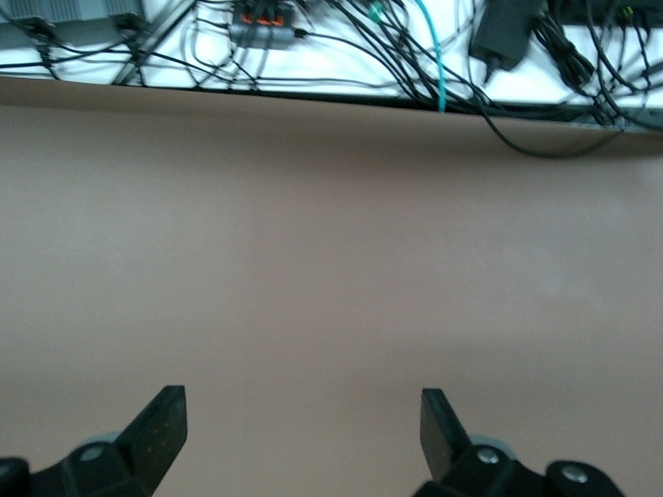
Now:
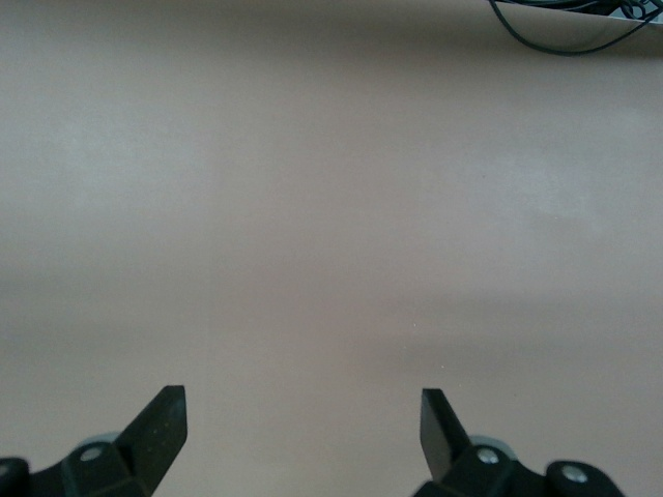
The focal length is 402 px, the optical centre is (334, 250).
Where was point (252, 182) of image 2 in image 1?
[282, 285]
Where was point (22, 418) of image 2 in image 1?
out of view
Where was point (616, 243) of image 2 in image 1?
[624, 323]
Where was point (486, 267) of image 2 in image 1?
[505, 353]
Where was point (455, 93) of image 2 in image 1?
[462, 195]
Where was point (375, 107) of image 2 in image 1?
[392, 211]
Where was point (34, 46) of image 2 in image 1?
[86, 172]
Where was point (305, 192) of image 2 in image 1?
[332, 291]
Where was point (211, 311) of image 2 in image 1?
[245, 411]
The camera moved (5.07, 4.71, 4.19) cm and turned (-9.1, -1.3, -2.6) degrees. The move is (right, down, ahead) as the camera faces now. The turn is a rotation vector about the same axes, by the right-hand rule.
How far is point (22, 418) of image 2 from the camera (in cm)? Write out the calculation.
In image 1: out of view, so can't triangulate
Depth by eye ≈ 56.4 cm
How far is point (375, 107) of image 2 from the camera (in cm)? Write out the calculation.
In image 1: (392, 211)
Lens distortion: small
With the camera's turn undone = (392, 211) rotated by (9.1, 1.3, 2.6) degrees = (406, 148)
Shift in y = 148 - 107 = 41 px
Pixels from centre = 148 - 250 = -102 px
Depth = (focal length × move down - pixels from centre × move ahead) / shift = (402 × 4.71 - (-102) × 4.19) / 41 = (1893.42 - (-427.38)) / 41 = 2320.8 / 41 = 56.6 cm
